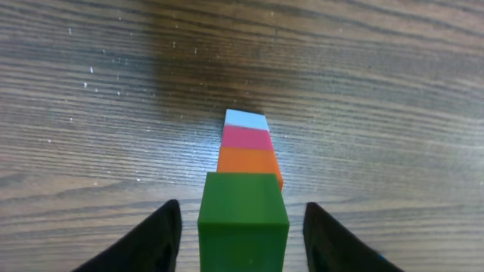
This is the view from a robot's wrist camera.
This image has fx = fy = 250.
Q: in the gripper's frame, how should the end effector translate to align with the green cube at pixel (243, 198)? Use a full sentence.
For a straight-on approach to the green cube at pixel (243, 198), shift the end effector 0 centimetres right and 2 centimetres up.
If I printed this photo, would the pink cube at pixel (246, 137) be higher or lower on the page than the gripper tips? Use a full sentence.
In the photo, the pink cube at pixel (246, 137) appears higher than the gripper tips.
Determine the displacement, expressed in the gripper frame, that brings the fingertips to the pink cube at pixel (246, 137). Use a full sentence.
For the jaws to reach the pink cube at pixel (246, 137), they need to travel 0 centimetres right, 1 centimetre up and 4 centimetres forward.
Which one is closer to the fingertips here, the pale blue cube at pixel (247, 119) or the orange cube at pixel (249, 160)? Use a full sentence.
Comparing the pale blue cube at pixel (247, 119) with the orange cube at pixel (249, 160), the fingertips are nearer to the orange cube.
